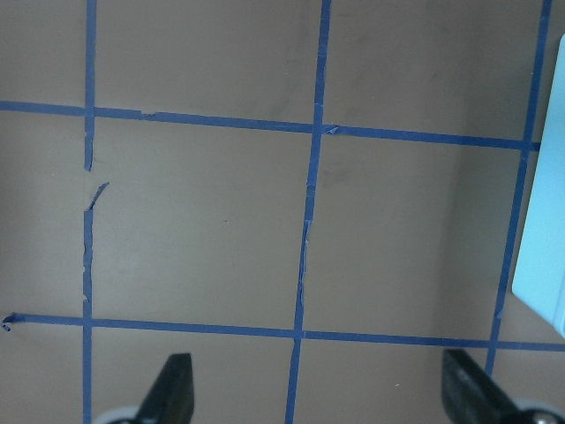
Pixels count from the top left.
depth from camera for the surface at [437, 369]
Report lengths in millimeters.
Roughly 503 mm.
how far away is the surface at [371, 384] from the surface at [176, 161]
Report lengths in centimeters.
Roughly 35.6 cm.
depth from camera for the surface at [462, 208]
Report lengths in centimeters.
Roughly 47.1 cm.
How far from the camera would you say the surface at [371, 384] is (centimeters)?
Roughly 50.3 cm.
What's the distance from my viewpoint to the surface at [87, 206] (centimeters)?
Roughly 45.6 cm.
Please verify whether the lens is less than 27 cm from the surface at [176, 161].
No.
